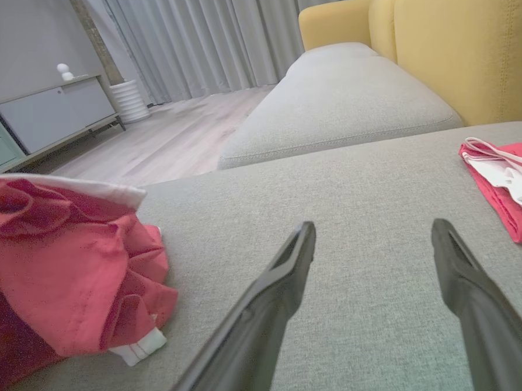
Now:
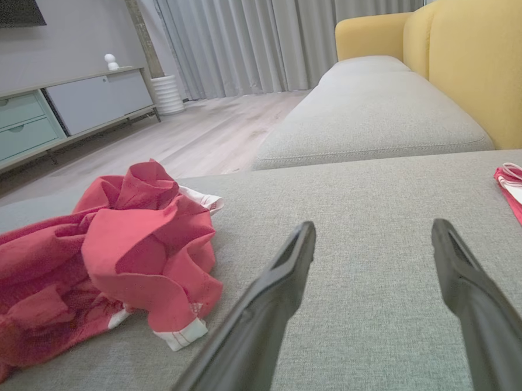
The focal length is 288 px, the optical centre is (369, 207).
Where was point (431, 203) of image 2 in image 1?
[396, 186]
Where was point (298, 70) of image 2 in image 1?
[265, 65]
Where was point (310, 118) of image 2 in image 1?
[275, 112]
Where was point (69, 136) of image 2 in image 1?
[28, 155]
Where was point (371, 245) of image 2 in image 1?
[335, 235]
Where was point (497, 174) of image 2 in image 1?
[461, 150]
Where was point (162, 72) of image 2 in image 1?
[121, 78]
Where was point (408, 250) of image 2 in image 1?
[373, 236]
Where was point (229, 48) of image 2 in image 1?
[189, 46]
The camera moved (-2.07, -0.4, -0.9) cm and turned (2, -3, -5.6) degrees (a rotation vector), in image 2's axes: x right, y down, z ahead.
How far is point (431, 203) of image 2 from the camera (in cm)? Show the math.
Match in image 1: (396, 186)
Lens distortion: small
With the camera's turn undone = (396, 186) rotated by (-2, 3, 5.6) degrees = (413, 199)
Parallax in x = 413 - 431 = -18 px
Pixels from centre = 413 - 369 = 44 px
Depth = (focal length * move right - pixels from centre * move ahead) / parallax = (288 * (-2.07) - 44 * (-0.9)) / (-18) = (-596.16 - (-39.6)) / (-18) = -556.56 / (-18) = 30.9 cm
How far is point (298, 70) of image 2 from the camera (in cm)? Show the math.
Match in image 1: (265, 65)
Lens distortion: small
With the camera's turn undone = (265, 65) rotated by (-2, 3, 5.6) degrees = (297, 71)
Parallax in x = 297 - 298 = -1 px, too small to triangulate
Depth ≈ 338.9 cm
